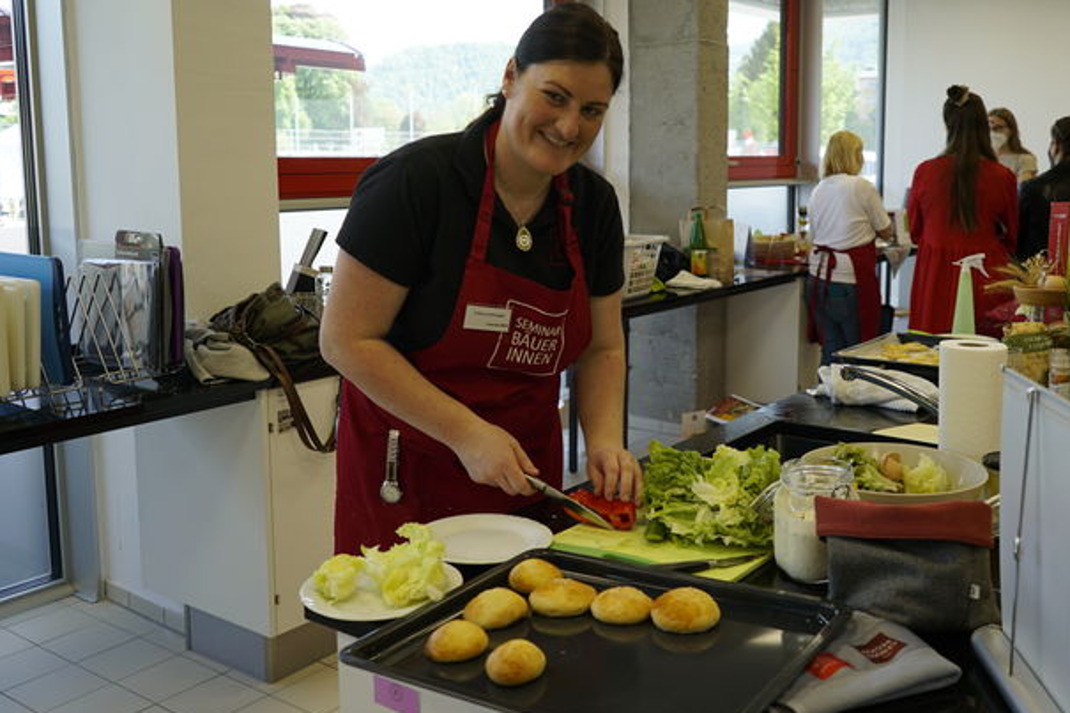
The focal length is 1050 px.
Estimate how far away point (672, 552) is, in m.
1.40
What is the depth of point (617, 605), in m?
1.18
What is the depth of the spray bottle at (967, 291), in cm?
285.2
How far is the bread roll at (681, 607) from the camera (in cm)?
115.7
